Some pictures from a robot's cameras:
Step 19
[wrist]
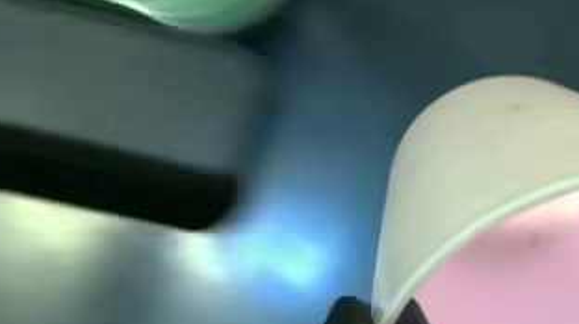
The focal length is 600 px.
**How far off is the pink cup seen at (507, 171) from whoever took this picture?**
About 9.3 cm.

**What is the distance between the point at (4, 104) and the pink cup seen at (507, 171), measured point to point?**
About 27.7 cm.

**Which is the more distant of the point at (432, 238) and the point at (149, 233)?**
The point at (149, 233).

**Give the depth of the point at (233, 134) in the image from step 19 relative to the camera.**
About 32.0 cm.

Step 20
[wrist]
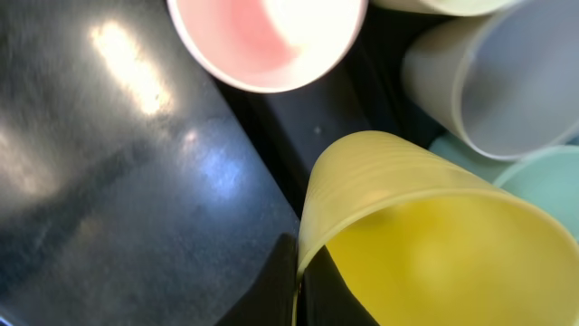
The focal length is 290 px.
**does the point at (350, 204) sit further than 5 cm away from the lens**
Yes.

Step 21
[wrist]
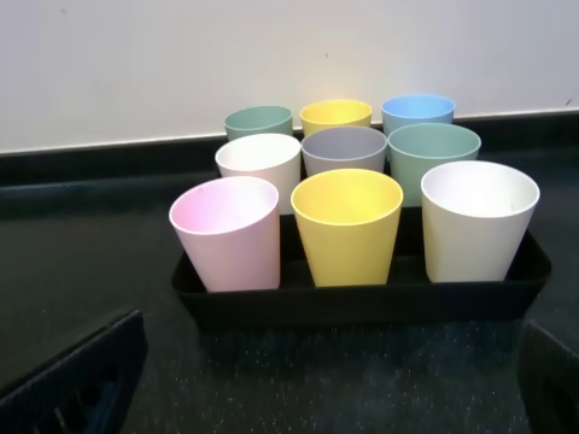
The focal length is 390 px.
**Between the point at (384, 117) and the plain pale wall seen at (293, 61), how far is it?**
About 12.8 cm.

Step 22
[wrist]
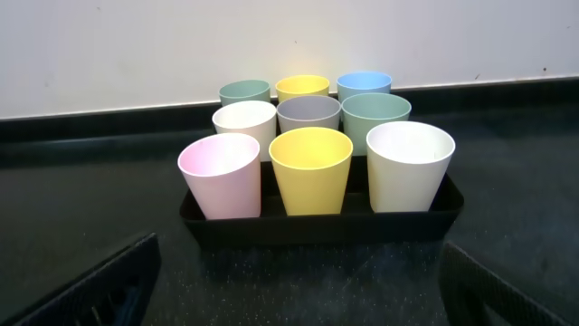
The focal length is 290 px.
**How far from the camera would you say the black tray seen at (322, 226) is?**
About 27.0 cm.

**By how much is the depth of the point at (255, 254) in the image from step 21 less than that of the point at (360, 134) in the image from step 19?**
6.0 cm.

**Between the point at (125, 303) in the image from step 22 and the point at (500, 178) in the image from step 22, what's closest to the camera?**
The point at (125, 303) in the image from step 22.

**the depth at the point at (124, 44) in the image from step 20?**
About 19.1 cm.

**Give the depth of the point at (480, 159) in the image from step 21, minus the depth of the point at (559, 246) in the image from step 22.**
19.5 cm.

